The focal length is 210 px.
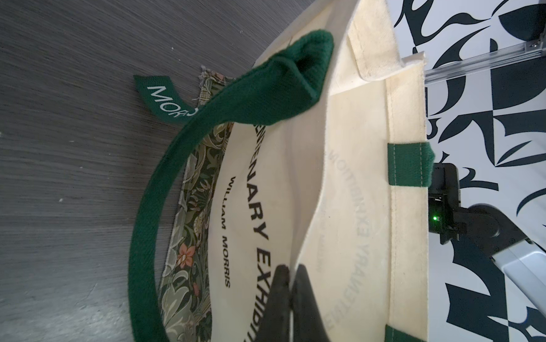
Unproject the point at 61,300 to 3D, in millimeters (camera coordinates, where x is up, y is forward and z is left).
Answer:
(-100, 185, 175)

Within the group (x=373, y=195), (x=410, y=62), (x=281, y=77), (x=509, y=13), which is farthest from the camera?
(x=509, y=13)

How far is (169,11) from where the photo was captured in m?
0.244

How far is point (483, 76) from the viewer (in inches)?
25.25

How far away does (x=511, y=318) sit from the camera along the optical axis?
1.713 feet

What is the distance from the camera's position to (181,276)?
0.786ft

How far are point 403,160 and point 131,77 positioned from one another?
0.925 ft

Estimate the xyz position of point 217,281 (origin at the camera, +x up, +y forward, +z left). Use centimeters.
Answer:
(-7.7, 16.0, 4.1)

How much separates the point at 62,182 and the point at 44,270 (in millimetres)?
66

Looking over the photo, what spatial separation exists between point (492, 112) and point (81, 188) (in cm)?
97.9

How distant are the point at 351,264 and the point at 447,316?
0.683m

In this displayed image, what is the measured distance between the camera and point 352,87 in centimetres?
18.5

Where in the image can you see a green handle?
[145,238]

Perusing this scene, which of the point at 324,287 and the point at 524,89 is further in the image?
the point at 524,89

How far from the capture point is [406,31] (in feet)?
1.997

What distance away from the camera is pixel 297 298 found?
0.075m

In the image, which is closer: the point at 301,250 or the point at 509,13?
the point at 301,250

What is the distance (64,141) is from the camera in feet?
0.606
